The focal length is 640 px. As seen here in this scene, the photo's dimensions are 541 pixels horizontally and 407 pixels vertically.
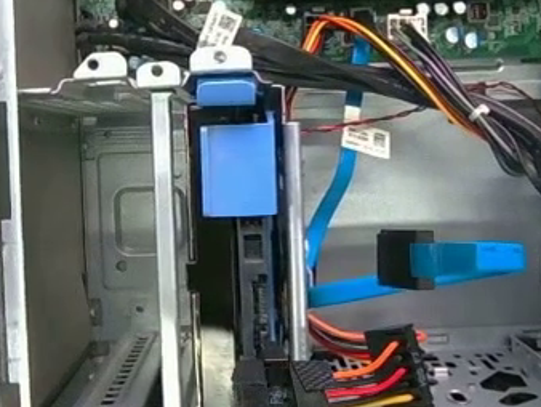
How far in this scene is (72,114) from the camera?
0.307 m

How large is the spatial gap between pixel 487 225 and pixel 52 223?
223mm

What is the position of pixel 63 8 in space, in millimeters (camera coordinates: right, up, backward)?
(-96, 90, -282)

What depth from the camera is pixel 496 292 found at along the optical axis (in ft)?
1.153

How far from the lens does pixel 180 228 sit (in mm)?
188

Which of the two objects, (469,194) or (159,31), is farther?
(469,194)

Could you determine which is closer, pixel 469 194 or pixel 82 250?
pixel 82 250

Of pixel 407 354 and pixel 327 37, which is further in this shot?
pixel 327 37

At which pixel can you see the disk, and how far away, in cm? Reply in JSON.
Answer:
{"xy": [244, 173], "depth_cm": 18.1}

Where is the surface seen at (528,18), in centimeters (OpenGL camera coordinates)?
(13.1, 9.4, -32.0)

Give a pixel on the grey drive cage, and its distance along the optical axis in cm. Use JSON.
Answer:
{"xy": [112, 234], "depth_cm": 33.3}

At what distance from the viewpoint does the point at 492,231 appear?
347mm

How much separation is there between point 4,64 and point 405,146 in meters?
0.228

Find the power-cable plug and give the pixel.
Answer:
(367,370)

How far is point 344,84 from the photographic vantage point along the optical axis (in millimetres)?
267

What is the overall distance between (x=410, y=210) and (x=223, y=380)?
0.184 meters

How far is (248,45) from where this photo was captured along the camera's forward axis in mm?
248

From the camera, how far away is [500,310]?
353mm

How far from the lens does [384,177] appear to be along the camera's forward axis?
1.128ft

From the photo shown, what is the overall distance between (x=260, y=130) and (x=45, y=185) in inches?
4.73
